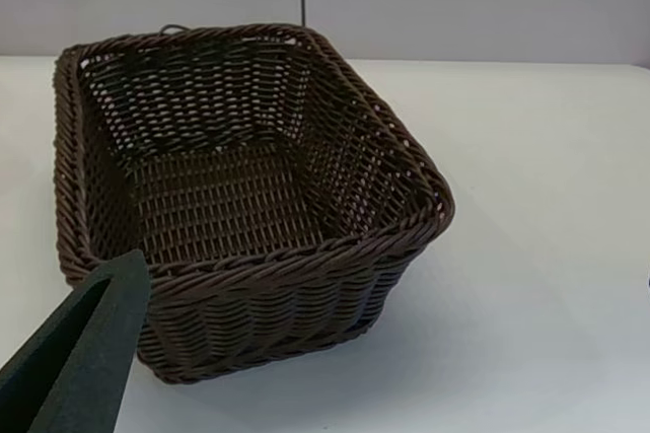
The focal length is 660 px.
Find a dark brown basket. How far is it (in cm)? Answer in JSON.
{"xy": [240, 163], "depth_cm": 53.8}
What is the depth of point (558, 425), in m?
0.338
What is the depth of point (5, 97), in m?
0.653
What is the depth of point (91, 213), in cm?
35.5
